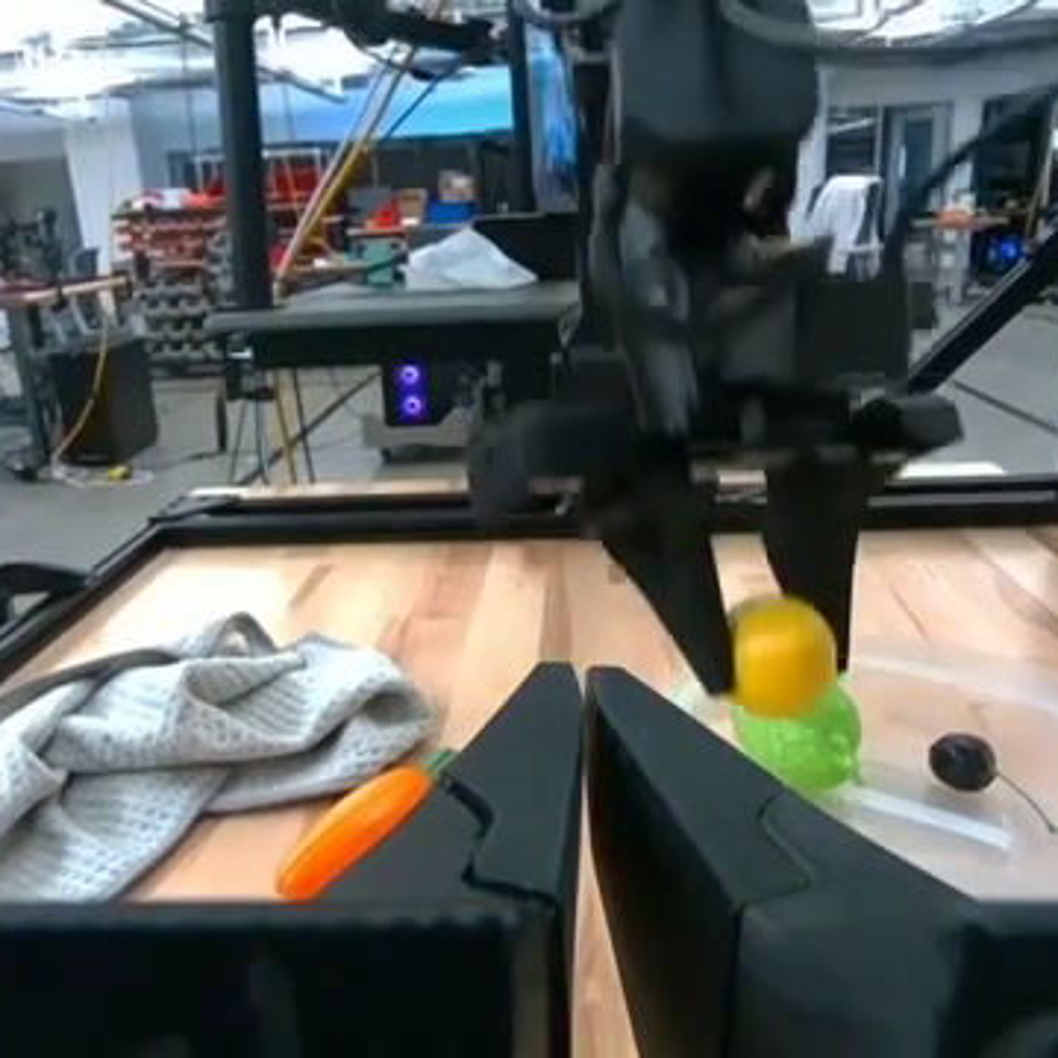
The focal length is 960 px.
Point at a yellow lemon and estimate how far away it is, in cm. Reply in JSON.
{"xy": [783, 636], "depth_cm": 31.9}
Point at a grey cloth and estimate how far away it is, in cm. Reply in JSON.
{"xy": [227, 721], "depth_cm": 43.8}
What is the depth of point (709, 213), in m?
0.313
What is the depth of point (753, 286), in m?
0.307
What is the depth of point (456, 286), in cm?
111.5
